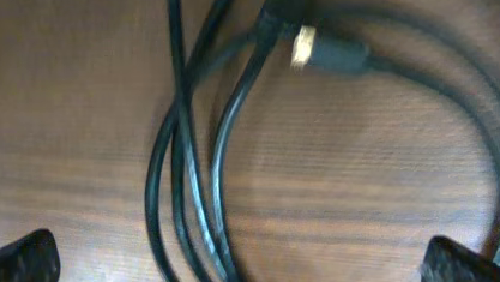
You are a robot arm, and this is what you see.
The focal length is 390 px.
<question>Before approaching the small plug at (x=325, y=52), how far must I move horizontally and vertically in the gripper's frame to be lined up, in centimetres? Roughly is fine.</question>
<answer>3 to the right / 3 up</answer>
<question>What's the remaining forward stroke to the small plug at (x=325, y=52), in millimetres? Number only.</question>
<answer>79</answer>
